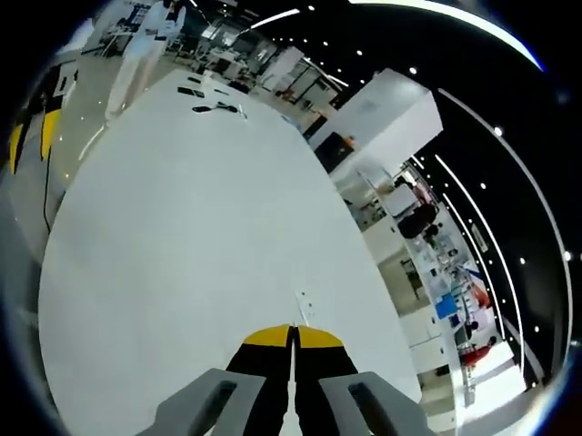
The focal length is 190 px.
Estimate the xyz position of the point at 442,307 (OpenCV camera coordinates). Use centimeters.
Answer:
(188.4, 92.7, 171.6)

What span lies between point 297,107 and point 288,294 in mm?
6680

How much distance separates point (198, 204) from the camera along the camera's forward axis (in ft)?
1.362

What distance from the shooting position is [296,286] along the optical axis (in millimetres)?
479

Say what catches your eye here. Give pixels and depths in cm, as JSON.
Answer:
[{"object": "long white table", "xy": [182, 236], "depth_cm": 34.4}]

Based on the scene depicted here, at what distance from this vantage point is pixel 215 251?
15.01 inches

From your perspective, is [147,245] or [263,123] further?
[263,123]

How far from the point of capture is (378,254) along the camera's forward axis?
2.580 m

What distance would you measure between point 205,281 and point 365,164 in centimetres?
292.3

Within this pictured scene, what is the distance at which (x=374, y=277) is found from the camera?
2.715 ft

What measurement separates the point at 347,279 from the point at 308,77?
6778 mm

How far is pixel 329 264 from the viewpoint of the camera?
0.636 meters

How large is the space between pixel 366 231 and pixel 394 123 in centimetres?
170.8

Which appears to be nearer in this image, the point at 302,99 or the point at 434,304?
the point at 434,304

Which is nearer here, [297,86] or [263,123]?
[263,123]

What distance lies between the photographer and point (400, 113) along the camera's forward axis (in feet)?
6.848

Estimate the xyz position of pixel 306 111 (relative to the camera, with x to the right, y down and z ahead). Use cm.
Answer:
(51.4, -415.4, 553.9)

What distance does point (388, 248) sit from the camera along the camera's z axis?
2408mm
